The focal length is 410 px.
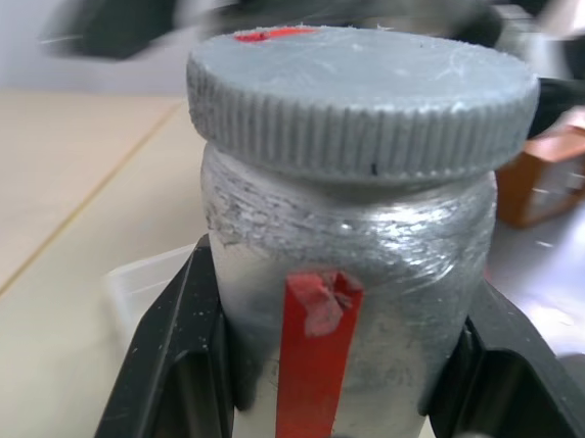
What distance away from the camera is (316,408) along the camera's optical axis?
6.4 centimetres

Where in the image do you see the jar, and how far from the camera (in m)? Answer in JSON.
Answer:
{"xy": [346, 274], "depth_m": 0.054}

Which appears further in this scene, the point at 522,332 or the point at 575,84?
the point at 575,84

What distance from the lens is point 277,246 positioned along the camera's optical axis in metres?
0.06

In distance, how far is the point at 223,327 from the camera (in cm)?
6.5

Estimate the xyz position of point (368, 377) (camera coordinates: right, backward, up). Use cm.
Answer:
(1.1, -6.1, -2.4)

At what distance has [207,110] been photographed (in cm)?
5.4

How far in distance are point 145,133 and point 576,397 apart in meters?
0.57

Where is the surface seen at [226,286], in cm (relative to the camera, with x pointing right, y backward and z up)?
(-1.0, -6.2, -1.0)

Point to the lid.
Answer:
(361, 83)

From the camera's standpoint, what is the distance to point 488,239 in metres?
0.06

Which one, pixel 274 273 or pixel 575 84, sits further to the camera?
pixel 575 84

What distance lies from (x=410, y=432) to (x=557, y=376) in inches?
1.07

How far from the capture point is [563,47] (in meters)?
0.30

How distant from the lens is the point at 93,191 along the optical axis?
1.389 ft

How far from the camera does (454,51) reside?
2.61 inches

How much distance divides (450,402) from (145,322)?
51mm
